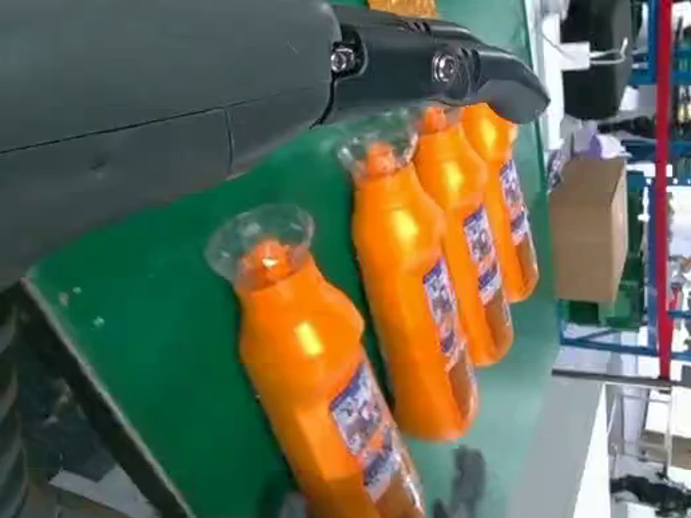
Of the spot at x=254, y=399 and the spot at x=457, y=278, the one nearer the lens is the spot at x=254, y=399.
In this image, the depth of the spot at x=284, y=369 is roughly 34.2 cm.
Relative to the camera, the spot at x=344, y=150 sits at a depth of 44.0 cm.
